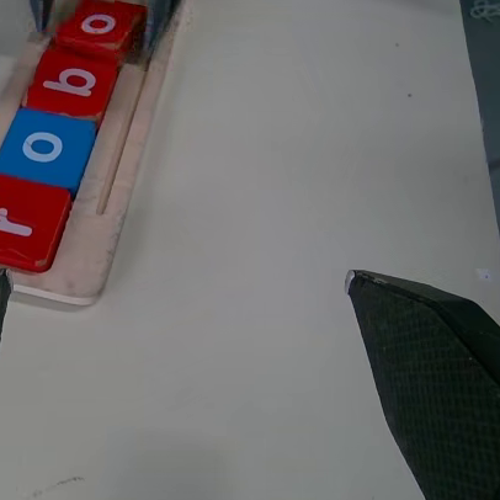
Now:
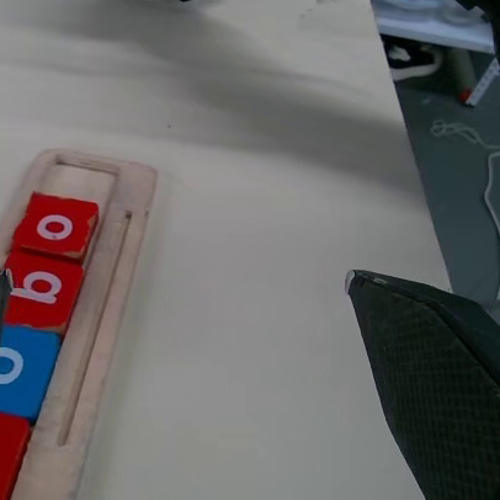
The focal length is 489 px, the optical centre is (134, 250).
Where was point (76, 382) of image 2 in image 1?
[112, 165]
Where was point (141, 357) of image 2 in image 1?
[171, 149]
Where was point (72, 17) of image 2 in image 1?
out of view
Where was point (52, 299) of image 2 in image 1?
[87, 93]
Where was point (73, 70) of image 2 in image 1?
out of view
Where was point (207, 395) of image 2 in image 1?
[234, 182]
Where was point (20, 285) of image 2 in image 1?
[56, 79]
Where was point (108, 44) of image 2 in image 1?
out of view
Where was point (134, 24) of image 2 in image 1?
out of view
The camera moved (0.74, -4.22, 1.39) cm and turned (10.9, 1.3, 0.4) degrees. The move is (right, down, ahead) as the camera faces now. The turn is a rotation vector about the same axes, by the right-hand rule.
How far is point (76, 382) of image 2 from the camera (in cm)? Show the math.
Match in image 1: (112, 165)
Lens distortion: small
Without the rotation = (112, 165) rotated by (-10.9, -1.3, -0.4) degrees = (101, 259)
Parallax in y = 259 - 382 = -123 px
Pixels from centre = 259 - 250 = 9 px
Depth = (focal length × move down - pixels from centre × move ahead) / parallax = (489 × (-4.22) - 9 × 1.39) / (-123) = (-2063.58 - 12.51) / (-123) = -2076.09 / (-123) = 16.9 cm
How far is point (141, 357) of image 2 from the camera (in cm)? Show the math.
Match in image 1: (171, 149)
Lens distortion: small
Without the rotation = (171, 149) rotated by (-10.9, -1.3, -0.4) degrees = (159, 243)
Parallax in y = 243 - 357 = -114 px
Pixels from centre = 243 - 250 = -7 px
Depth = (focal length × move down - pixels from centre × move ahead) / parallax = (489 × (-4.22) - (-7) × 1.39) / (-114) = (-2063.58 - (-9.73)) / (-114) = -2053.85 / (-114) = 18.0 cm
